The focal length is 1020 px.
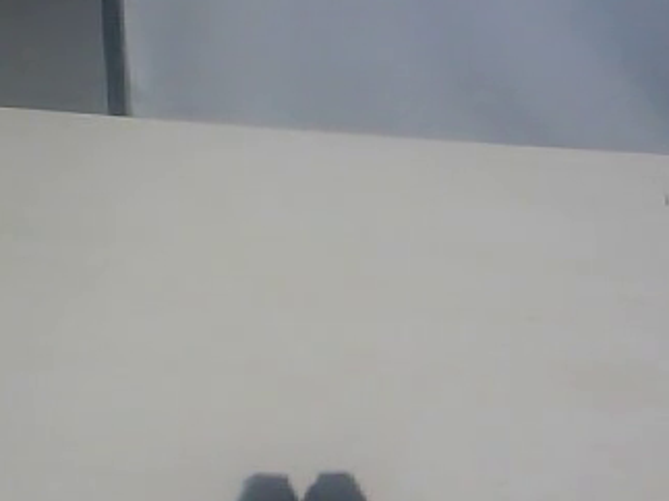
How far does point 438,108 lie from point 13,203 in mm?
472

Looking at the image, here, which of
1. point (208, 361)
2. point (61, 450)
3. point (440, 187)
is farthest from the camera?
point (440, 187)

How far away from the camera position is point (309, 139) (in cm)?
65.0

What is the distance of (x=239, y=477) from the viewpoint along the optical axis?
0.384 meters

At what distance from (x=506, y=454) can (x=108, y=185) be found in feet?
0.937

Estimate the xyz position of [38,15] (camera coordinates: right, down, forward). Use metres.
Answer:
(-0.778, -0.616, 2.699)

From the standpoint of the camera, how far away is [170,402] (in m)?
0.417

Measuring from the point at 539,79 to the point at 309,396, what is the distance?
1.838 ft

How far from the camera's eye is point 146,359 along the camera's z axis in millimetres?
441

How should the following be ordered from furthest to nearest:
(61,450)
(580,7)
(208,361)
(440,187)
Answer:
1. (580,7)
2. (440,187)
3. (208,361)
4. (61,450)

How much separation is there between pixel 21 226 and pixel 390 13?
0.460 meters

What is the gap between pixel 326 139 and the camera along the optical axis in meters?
0.650

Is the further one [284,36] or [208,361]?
[284,36]

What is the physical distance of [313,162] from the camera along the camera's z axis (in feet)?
2.036

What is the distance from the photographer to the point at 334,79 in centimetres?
92.5

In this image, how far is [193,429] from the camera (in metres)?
0.403

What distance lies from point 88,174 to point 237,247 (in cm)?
11.6

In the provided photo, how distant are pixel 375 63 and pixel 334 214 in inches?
14.89

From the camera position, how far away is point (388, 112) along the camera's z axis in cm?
93.2

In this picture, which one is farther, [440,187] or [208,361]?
[440,187]

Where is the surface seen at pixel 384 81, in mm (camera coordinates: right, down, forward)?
(44, -150, 919)

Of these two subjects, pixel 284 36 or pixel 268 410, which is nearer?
pixel 268 410

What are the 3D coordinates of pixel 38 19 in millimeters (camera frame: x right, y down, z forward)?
(-769, -598, 2665)
